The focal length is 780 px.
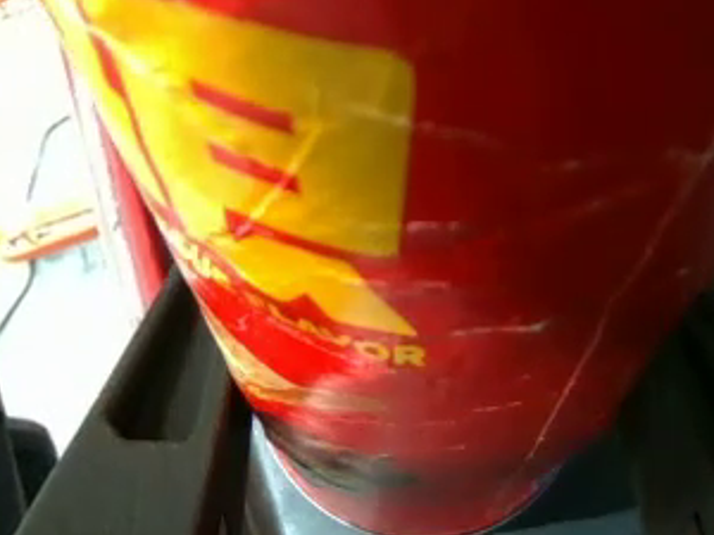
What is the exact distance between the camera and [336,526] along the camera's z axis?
0.164 m

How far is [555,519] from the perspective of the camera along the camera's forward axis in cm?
15.9

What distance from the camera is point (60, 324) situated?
1.289 metres

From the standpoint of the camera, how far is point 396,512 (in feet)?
0.375

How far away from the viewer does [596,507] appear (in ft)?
0.522

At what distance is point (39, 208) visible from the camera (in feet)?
4.520
